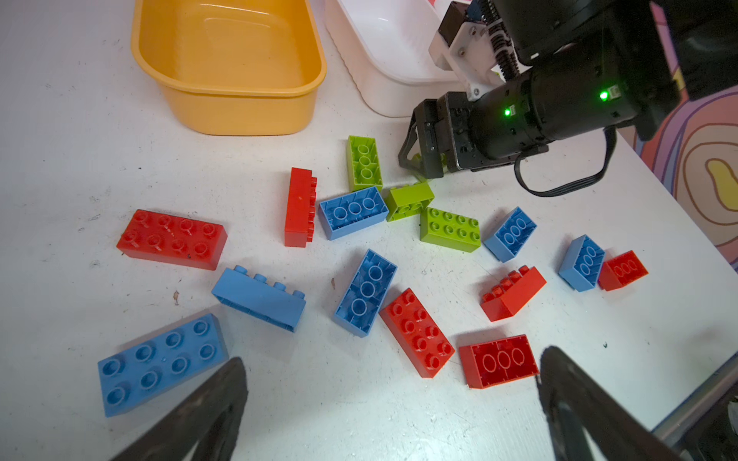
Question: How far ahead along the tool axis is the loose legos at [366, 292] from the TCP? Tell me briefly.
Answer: Close to 12.0 centimeters.

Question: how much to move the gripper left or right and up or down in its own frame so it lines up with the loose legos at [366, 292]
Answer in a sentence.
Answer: Shift 0.2 centimeters left and 6.6 centimeters down.

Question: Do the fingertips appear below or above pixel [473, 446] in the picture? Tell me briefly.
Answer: In the picture, the fingertips are above pixel [473, 446].

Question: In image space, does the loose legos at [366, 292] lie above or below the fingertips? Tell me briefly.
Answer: In the image, the loose legos at [366, 292] is above the fingertips.

